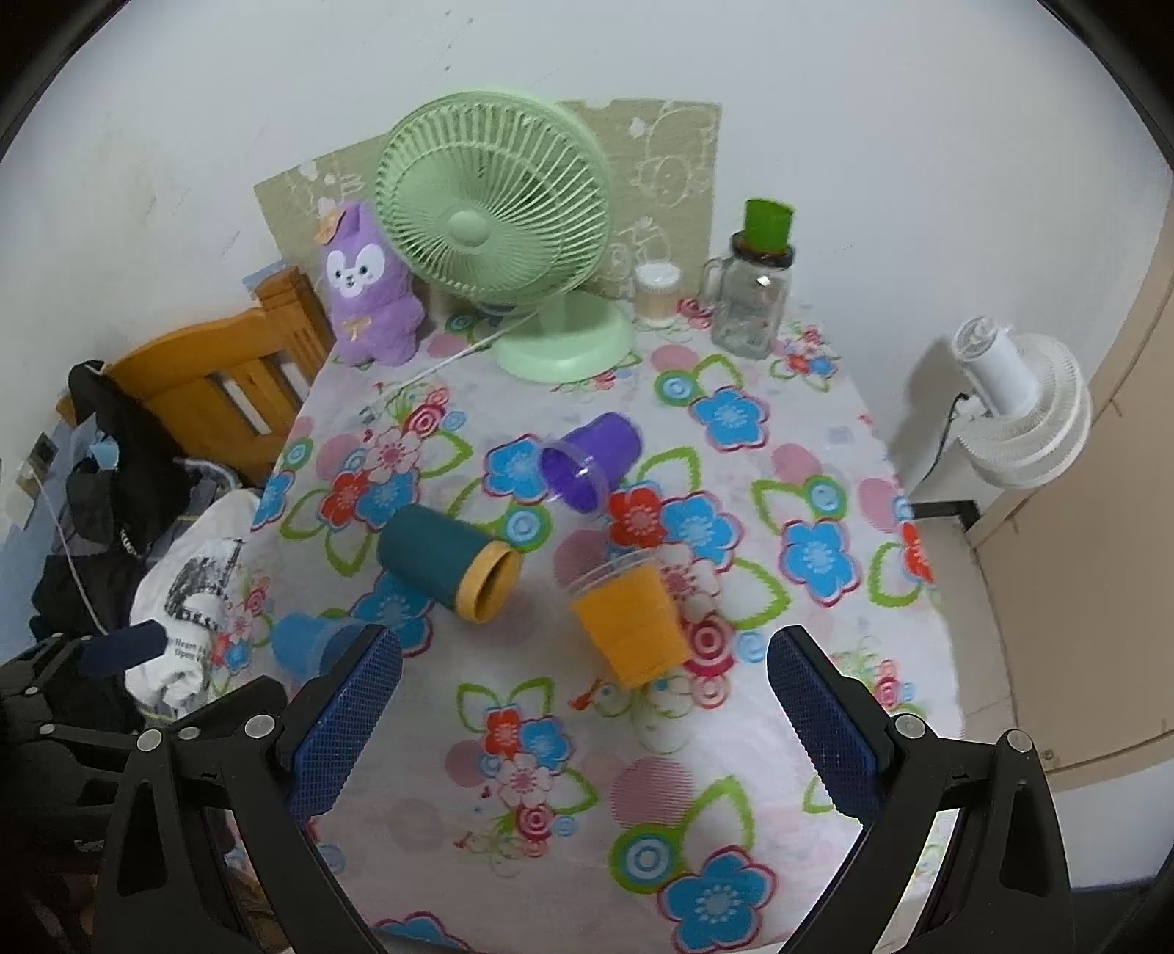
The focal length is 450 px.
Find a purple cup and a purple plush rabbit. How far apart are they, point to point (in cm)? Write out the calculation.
Purple cup: pixel (585, 465), depth ≈ 34.1 cm
Purple plush rabbit: pixel (376, 316), depth ≈ 48.3 cm
Offset across the image ≈ 32.6 cm
Depth offset = 48.3 − 34.1 = 14.2 cm
Straight-line distance = √(offset across the image² + depth offset²) = √(32.6² + 14.2²) = 35.6 cm
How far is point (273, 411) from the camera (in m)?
0.686
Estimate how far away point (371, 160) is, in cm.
38.8
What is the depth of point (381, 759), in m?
0.289
